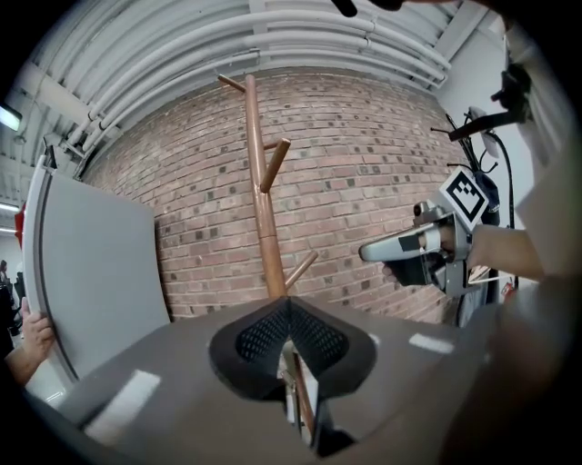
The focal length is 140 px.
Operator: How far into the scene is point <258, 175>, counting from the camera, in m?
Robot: Estimated at 0.231 m.
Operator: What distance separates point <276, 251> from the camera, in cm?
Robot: I'd say 22.5 cm.
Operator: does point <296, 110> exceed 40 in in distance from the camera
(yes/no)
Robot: No
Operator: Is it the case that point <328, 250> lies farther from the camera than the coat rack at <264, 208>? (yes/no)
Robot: Yes
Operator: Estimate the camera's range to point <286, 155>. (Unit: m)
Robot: It's about 0.593 m away.
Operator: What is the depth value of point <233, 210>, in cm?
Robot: 57.3 cm.
